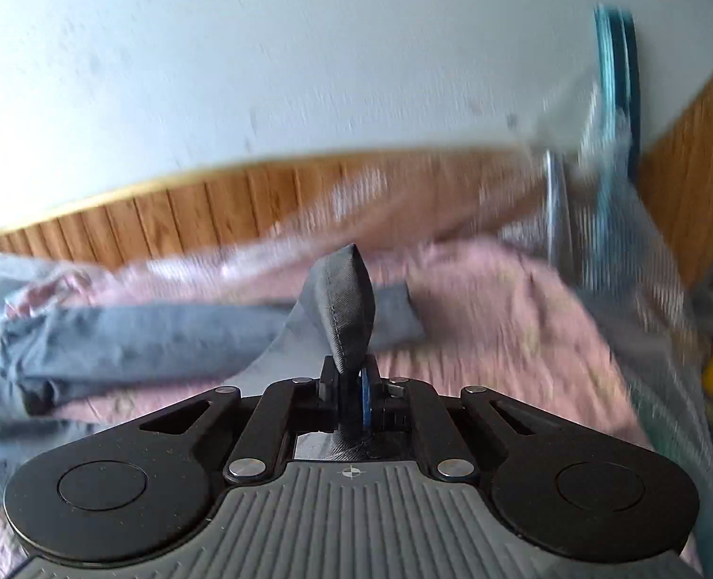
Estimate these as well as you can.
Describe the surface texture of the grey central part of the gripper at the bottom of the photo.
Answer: It is covered with parallel raised ridges that run away from the camera.
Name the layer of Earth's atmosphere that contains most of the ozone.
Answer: The stratosphere
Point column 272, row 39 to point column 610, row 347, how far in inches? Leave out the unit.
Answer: 29.0
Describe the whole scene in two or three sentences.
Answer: A black and grey gripper is pinching a piece of grey fabric and holding it up in a peak. Behind it, more grey-blue clothing lies on a pink covering, with clear plastic around the back and right side. Brown wood panelling and a pale wall fill the background.
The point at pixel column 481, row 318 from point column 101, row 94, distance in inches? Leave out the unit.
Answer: 32.6
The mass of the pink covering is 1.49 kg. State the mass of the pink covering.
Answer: 1.49 kg
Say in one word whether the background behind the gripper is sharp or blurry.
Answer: Blurry
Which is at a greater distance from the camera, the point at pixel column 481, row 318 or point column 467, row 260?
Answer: point column 467, row 260
